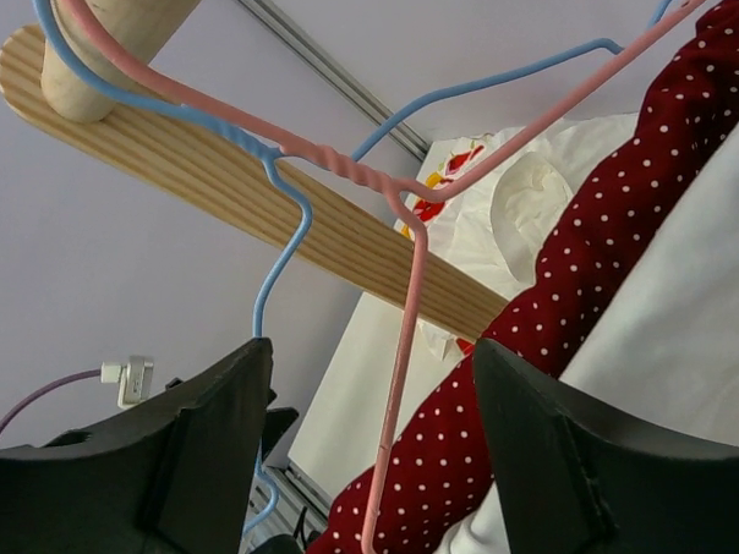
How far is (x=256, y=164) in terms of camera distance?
0.266 metres

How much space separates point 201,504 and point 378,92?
3.028 feet

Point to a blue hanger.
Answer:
(306, 215)

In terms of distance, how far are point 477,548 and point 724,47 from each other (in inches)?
9.84

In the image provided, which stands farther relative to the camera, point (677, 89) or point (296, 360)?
point (296, 360)

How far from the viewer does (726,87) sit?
214 mm

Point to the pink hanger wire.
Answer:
[403,356]

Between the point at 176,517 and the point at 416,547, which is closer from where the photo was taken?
the point at 176,517

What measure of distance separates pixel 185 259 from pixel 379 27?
485 millimetres

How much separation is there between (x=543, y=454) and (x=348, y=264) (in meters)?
0.234

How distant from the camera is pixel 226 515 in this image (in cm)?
10.4

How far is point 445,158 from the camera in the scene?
0.947 metres

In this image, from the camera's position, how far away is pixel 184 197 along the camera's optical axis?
251 millimetres

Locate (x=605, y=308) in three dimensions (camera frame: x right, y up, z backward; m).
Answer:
(0.112, -0.015, -0.225)

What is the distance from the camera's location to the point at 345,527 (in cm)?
23.3

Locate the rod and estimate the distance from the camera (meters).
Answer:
(114, 25), 0.117 meters

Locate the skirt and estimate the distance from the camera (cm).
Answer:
[568,295], 22.6 cm

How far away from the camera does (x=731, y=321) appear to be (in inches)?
7.76

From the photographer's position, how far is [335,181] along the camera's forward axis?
94.6 centimetres

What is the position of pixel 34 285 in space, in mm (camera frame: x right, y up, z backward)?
(-481, -12, -688)

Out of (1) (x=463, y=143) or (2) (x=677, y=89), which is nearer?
(2) (x=677, y=89)
